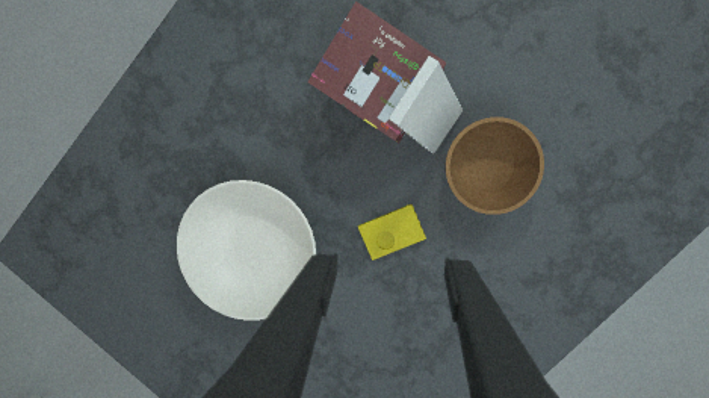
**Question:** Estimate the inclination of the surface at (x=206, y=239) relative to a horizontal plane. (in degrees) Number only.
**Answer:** 45

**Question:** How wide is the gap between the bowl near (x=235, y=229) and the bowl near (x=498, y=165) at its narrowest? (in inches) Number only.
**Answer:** 6.4

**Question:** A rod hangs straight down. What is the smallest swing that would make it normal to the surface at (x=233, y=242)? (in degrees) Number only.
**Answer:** 4

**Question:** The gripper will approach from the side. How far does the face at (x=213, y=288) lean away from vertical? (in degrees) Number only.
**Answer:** 34

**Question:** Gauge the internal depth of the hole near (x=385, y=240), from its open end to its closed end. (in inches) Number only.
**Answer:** 0.2

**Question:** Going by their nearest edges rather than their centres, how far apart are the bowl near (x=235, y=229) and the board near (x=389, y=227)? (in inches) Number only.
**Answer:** 2.2

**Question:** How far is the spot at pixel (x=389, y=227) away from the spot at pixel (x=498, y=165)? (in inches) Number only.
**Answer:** 5.8

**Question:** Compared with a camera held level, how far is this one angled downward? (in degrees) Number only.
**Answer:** 80

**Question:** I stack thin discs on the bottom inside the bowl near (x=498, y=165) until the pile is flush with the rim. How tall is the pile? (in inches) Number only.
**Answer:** 1.9

